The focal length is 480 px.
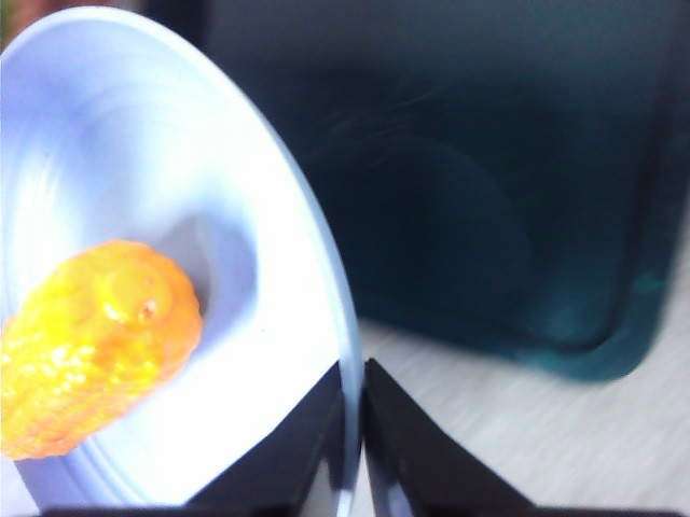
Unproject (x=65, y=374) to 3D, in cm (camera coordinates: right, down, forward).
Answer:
(-7.9, 3.2, 13.5)

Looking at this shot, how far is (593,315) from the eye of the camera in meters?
0.17

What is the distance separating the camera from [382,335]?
209mm

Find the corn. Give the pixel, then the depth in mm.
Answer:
(93, 346), 131 mm

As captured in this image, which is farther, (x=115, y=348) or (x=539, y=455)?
(x=539, y=455)

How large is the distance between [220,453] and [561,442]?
4.82 inches

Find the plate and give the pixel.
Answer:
(247,215)

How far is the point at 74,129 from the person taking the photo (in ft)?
0.57

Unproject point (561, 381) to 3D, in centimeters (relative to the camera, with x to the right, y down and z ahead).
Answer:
(7.4, 4.5, 17.5)

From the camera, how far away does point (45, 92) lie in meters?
0.17

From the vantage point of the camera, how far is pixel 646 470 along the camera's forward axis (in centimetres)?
16.3

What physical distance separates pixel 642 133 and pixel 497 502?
0.14 metres

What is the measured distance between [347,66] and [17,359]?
16.3 cm

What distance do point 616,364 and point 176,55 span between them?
0.17 m

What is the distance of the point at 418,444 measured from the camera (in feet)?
0.26

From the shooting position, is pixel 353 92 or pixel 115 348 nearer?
pixel 115 348

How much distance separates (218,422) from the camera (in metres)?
0.17

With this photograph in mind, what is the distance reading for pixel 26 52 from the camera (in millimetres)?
154

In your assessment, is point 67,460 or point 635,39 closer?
point 635,39
